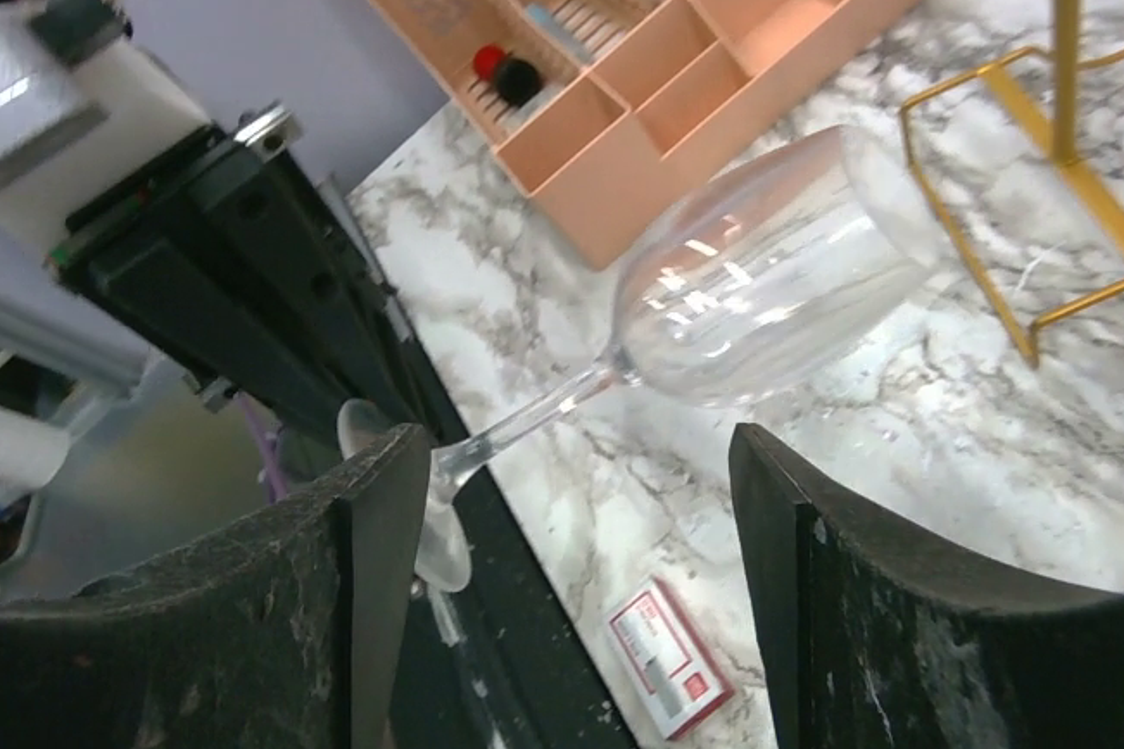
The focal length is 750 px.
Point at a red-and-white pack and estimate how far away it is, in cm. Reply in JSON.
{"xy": [677, 680], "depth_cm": 35.4}
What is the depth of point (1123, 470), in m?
0.32
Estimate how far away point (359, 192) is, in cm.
73.8
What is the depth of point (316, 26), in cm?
68.5
